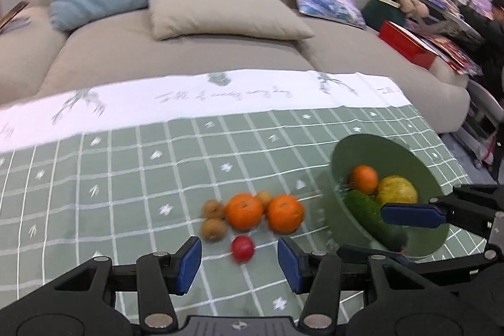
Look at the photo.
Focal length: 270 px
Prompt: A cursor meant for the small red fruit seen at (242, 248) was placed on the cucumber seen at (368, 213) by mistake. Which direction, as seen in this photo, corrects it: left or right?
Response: Left.

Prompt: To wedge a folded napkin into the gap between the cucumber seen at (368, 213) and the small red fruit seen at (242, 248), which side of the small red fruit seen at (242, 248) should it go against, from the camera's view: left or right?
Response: Right.

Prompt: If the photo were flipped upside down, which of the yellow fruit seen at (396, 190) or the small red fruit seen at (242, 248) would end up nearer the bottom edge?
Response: The yellow fruit.

